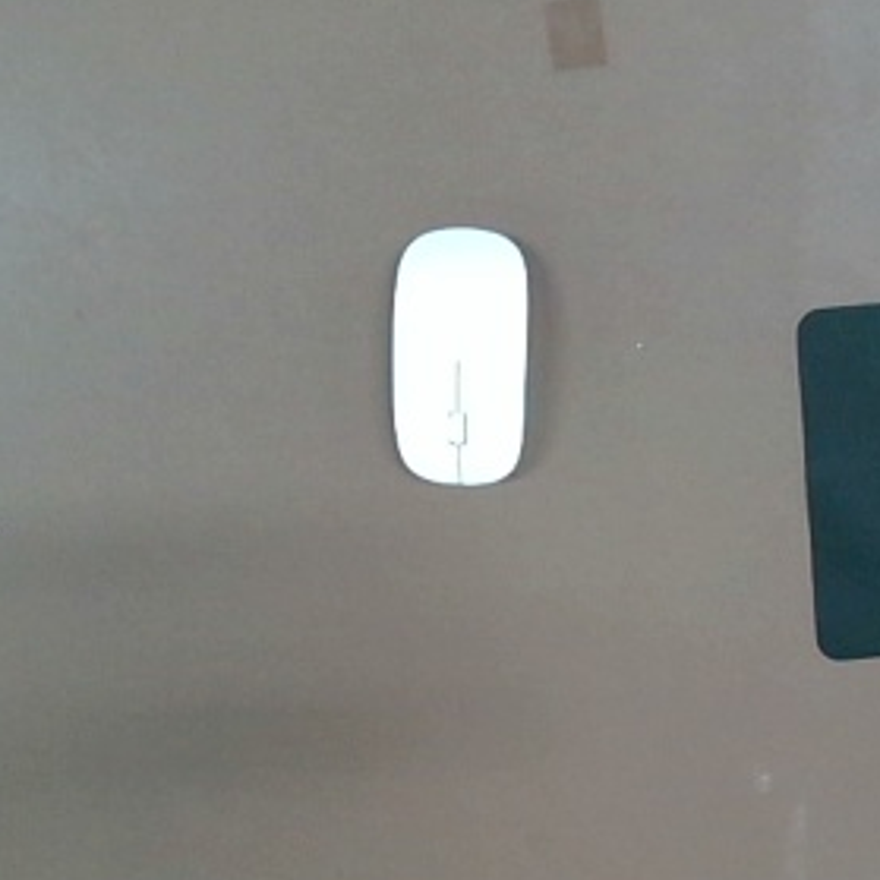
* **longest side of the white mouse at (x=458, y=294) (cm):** 11.3
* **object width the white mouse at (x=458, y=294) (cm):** 5.9
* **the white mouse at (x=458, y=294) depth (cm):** 53.6
